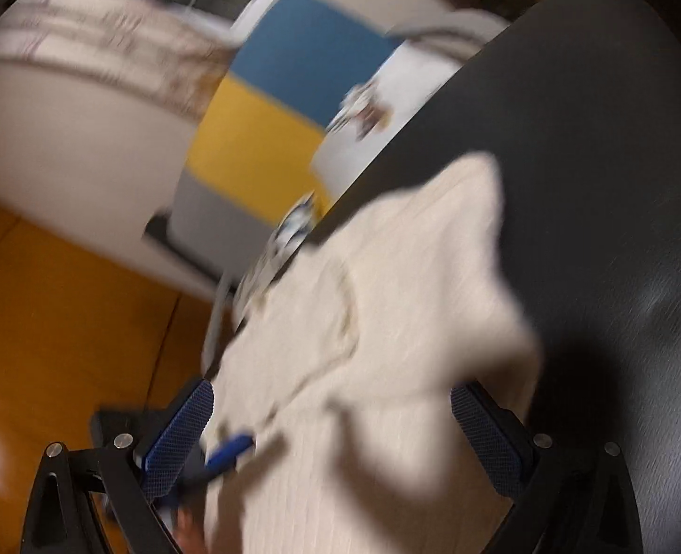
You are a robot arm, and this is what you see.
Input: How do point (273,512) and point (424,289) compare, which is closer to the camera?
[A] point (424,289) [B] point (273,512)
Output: A
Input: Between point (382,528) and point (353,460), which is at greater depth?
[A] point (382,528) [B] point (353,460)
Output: B
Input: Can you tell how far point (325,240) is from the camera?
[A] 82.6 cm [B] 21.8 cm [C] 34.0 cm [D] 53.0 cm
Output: C
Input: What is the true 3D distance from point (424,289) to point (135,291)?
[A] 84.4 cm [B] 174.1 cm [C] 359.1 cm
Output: B
